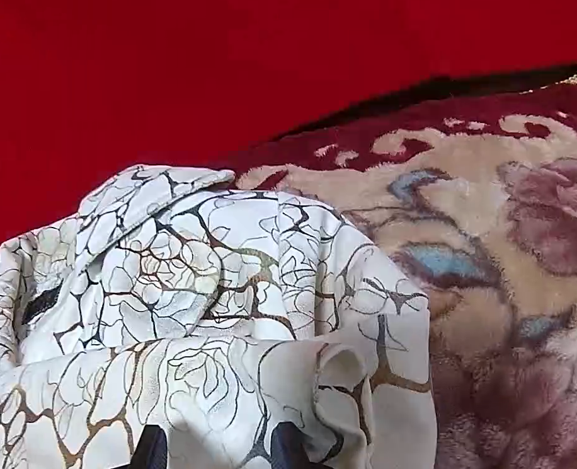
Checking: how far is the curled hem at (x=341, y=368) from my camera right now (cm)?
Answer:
11.0 centimeters
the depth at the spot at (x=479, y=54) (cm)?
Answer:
30.2 centimeters
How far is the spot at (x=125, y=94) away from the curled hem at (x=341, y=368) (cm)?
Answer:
38.7 centimeters
